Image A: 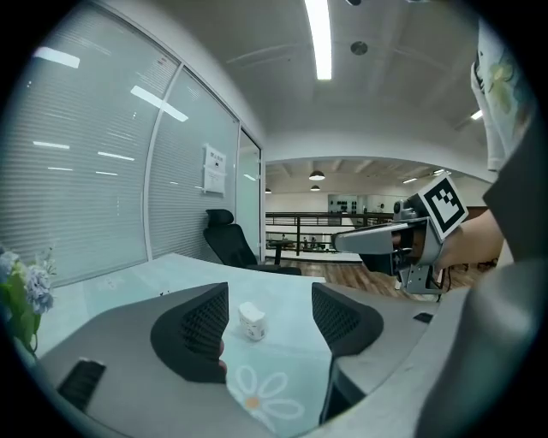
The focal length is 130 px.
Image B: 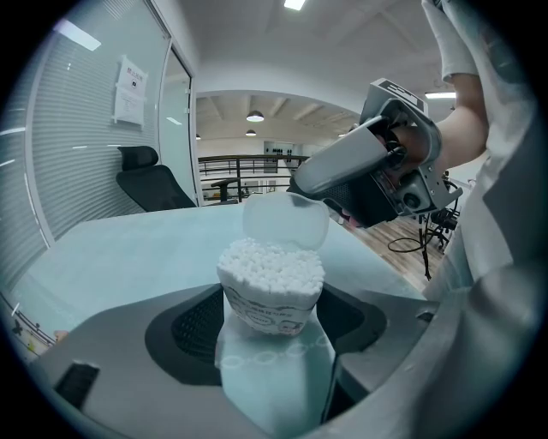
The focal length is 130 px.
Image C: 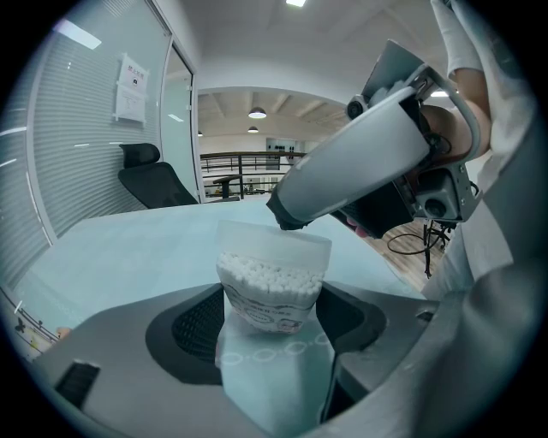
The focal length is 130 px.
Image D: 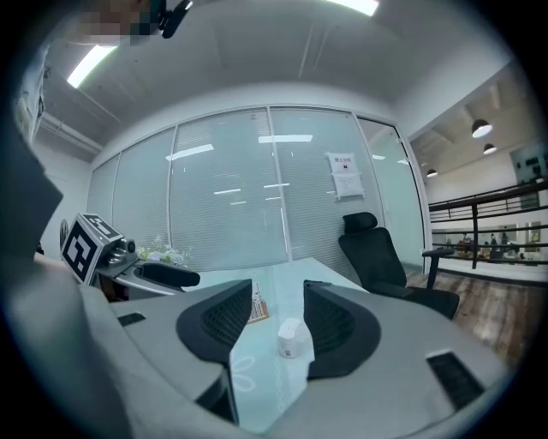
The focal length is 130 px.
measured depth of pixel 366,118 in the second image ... 0.11m
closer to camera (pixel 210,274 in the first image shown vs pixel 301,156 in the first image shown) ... pixel 210,274 in the first image shown
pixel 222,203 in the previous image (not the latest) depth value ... 0.38m
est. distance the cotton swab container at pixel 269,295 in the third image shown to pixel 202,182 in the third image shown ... 2.55m
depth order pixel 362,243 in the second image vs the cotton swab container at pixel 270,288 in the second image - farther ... pixel 362,243 in the second image
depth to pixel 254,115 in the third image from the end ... 3.17m
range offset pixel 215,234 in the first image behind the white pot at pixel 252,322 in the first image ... 0.84m
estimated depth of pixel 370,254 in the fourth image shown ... 0.88m
